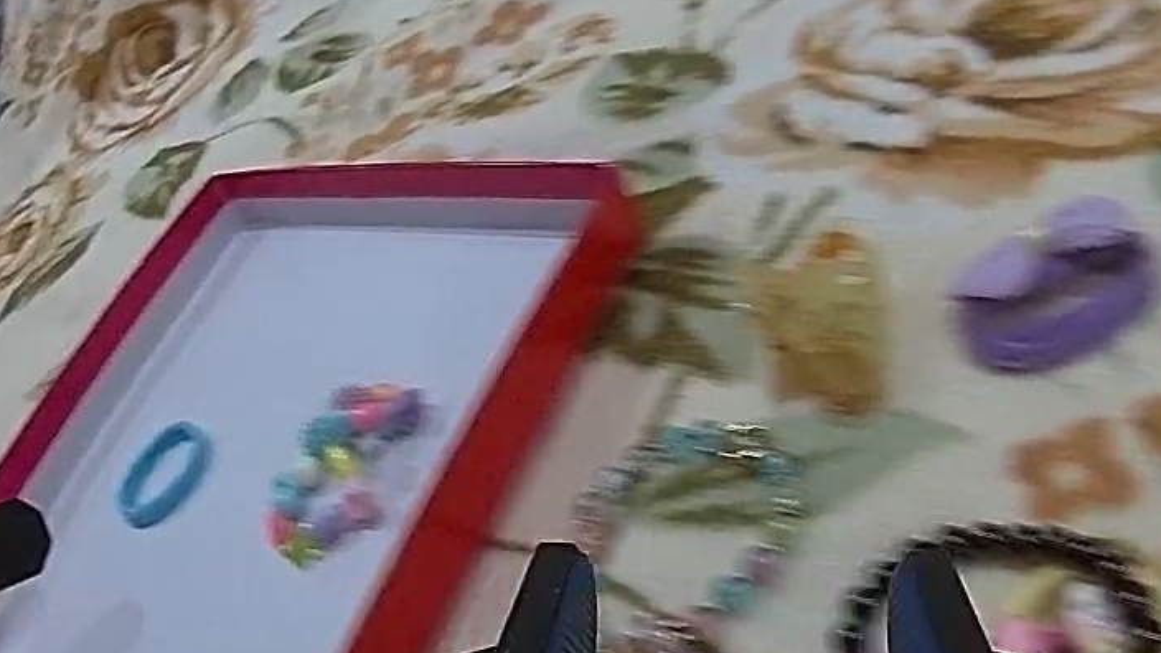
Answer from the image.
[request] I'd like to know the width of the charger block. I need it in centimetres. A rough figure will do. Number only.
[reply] not visible
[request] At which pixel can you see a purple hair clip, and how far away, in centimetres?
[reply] 1056,286, 23 centimeters
